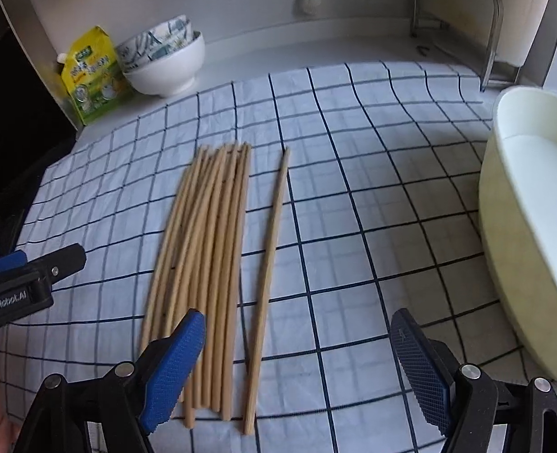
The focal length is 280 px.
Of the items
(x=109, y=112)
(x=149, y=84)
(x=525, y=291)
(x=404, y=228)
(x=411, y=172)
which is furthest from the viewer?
(x=109, y=112)

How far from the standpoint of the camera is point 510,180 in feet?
0.353

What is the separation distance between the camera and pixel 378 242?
0.628ft

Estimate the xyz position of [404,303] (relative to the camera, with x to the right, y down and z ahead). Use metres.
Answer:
(0.082, 0.050, 0.164)

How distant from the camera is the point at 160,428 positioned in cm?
14.3

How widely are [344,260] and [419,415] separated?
117 millimetres

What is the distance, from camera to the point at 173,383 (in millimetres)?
78

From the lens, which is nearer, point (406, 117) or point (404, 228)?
point (404, 228)

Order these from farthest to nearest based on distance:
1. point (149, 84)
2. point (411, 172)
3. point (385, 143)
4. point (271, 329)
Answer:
point (149, 84) > point (385, 143) > point (411, 172) > point (271, 329)

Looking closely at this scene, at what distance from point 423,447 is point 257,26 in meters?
0.574

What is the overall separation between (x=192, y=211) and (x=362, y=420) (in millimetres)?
200

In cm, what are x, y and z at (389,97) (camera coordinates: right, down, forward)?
(12.5, -15.3, 28.1)

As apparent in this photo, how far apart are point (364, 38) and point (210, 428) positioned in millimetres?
571

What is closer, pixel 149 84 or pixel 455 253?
pixel 455 253

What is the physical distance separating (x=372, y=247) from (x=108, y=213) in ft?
0.880

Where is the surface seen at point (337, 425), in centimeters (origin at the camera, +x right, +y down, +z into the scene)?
(3.3, 11.7, 13.0)

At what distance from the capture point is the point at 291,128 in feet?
0.904

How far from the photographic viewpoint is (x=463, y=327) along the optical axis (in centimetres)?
14.5

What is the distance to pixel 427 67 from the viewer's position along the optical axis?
269mm

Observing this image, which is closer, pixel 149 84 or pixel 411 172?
pixel 411 172

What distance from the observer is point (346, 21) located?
38.5cm

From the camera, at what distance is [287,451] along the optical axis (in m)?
0.125

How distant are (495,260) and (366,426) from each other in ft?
0.433
